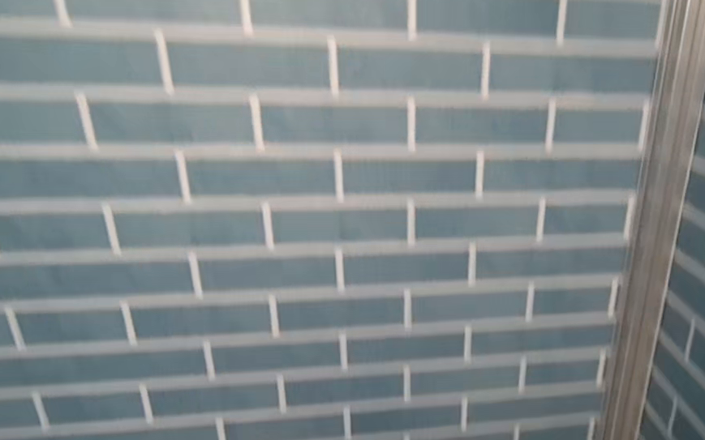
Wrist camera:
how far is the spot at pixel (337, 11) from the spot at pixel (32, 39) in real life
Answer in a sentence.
The spot at pixel (32, 39) and the spot at pixel (337, 11) are 8.7 inches apart.
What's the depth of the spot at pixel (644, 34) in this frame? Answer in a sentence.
From the lens, the spot at pixel (644, 34) is about 18.0 inches away.
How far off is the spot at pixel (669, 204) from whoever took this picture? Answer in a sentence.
The range from the camera to the spot at pixel (669, 204) is 18.4 inches.
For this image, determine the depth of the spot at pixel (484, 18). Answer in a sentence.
The spot at pixel (484, 18) lies at roughly 17.8 inches from the camera.
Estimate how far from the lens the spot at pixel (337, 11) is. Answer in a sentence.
From the viewpoint of this photo, the spot at pixel (337, 11) is 17.9 inches away.
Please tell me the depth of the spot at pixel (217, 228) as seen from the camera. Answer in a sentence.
The depth of the spot at pixel (217, 228) is 19.8 inches.
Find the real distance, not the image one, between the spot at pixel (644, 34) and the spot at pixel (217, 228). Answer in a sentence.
The estimated distance from the spot at pixel (217, 228) to the spot at pixel (644, 34) is 15.7 inches.
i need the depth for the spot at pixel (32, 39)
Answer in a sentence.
The spot at pixel (32, 39) lies at roughly 18.3 inches from the camera.
